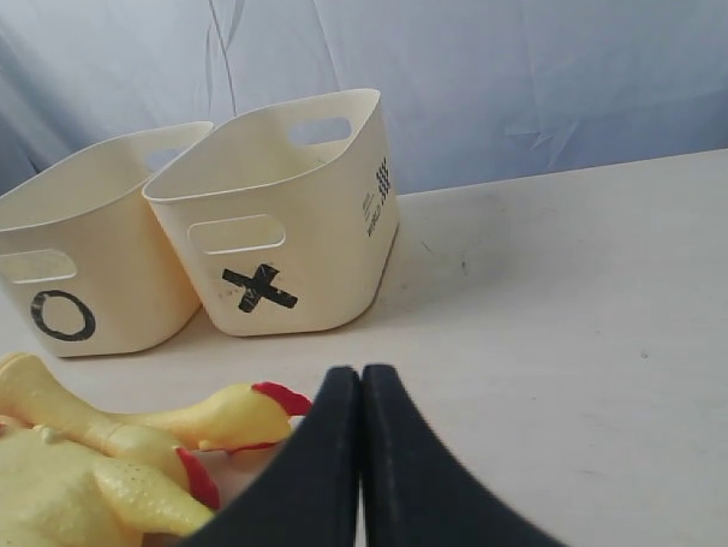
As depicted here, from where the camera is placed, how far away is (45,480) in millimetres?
309

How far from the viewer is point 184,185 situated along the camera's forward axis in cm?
51.8

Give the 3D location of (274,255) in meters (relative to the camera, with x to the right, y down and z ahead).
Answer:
(-0.068, -0.014, 0.447)

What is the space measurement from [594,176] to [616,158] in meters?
0.161

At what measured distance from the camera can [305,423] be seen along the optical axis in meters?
0.093

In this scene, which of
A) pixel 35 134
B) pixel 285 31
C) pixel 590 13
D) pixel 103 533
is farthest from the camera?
pixel 35 134

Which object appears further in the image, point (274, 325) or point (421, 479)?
point (274, 325)

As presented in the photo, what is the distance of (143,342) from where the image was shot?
52.9 centimetres

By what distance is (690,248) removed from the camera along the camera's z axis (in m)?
0.473

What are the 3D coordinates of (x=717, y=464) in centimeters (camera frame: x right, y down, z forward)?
(18.2, 9.8, 31.2)

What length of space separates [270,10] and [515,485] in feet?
2.108

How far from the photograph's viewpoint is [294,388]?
1.451ft

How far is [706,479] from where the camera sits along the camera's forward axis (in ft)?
1.007

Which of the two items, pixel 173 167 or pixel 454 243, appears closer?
pixel 173 167

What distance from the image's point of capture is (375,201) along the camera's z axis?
52.6 centimetres

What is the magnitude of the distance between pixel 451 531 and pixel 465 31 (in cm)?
72.6

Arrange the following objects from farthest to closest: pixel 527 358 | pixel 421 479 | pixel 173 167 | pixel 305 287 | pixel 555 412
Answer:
pixel 173 167, pixel 305 287, pixel 527 358, pixel 555 412, pixel 421 479

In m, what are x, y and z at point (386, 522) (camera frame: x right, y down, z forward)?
(0.003, 0.028, 0.069)

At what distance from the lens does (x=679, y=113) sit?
706 millimetres

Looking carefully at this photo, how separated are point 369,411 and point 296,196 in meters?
0.333

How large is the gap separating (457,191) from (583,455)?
382 millimetres

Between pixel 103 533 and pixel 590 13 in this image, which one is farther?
pixel 590 13

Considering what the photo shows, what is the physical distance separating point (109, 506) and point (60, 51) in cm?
79.7
